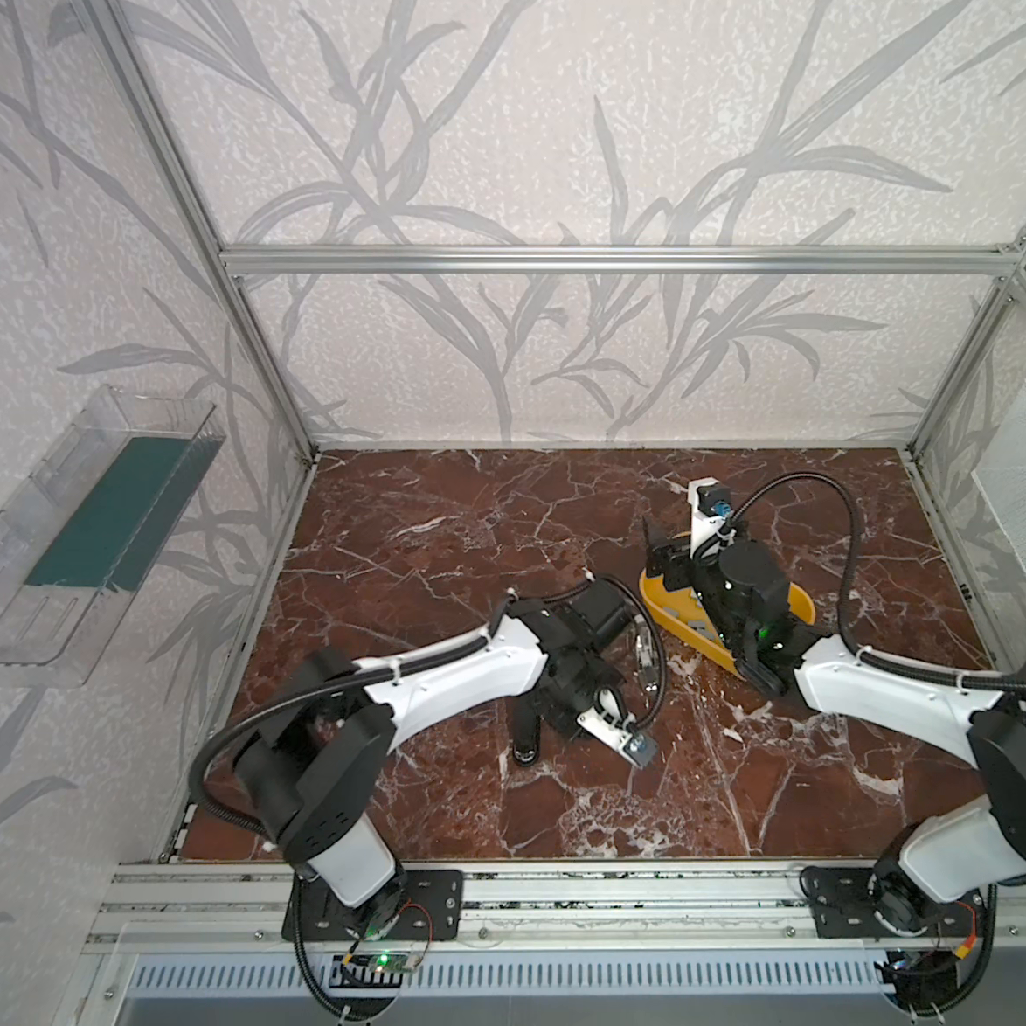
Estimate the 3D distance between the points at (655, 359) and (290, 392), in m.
0.658
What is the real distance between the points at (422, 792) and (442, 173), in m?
0.833
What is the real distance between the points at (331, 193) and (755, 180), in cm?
59.5
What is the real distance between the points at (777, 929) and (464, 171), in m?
1.038
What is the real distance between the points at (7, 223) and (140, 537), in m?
0.337
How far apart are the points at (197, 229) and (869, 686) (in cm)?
101.7
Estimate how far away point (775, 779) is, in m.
0.853
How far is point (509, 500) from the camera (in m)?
1.156
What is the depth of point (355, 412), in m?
1.216
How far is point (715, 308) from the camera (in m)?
1.060
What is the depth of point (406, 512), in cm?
113.8
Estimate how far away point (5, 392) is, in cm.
63.6
